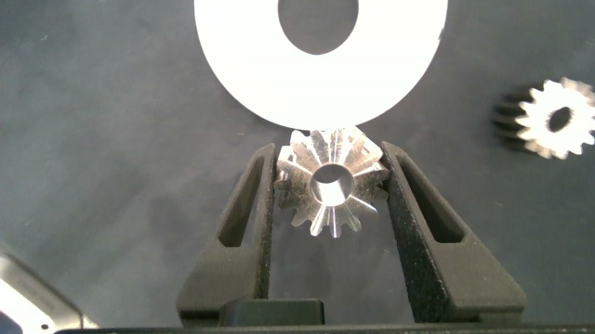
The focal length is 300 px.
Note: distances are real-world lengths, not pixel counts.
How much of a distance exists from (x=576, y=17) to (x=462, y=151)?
9.3 cm

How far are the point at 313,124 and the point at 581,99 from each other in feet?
0.467

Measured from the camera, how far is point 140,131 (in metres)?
0.195

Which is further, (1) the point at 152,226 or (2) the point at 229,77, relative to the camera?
(1) the point at 152,226

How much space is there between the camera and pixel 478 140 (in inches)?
7.26

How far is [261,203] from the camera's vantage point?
8.8 cm

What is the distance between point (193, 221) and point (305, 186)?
128 mm

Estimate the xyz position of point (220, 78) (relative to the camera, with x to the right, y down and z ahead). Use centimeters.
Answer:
(-4.7, -5.2, 17.7)

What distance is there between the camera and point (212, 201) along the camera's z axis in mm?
204

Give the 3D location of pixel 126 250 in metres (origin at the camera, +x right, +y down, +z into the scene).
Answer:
(-0.126, 0.060, 0.216)

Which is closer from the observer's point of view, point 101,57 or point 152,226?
point 101,57

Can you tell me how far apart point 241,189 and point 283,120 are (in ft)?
0.314

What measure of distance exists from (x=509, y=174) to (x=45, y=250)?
32.5cm

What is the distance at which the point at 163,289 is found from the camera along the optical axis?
221 millimetres

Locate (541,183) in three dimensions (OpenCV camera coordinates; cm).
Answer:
(15.1, 1.0, 18.8)

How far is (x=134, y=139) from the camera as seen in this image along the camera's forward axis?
19.7cm

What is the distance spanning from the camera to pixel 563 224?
193 mm

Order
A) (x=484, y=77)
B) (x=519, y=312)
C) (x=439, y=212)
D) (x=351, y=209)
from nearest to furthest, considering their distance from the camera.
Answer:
(x=519, y=312)
(x=439, y=212)
(x=351, y=209)
(x=484, y=77)

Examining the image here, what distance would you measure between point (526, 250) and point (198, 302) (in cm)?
22.0

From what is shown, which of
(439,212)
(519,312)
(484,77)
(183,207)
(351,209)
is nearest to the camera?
(519,312)

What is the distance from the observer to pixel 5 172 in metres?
0.207

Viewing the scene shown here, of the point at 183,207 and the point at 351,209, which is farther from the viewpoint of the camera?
the point at 183,207

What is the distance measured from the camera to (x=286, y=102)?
179 millimetres
